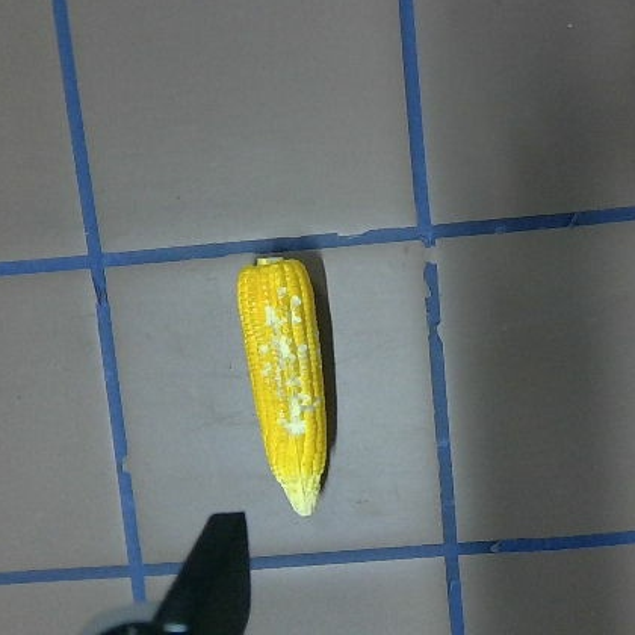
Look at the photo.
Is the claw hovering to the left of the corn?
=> No
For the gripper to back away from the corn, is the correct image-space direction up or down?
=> Down
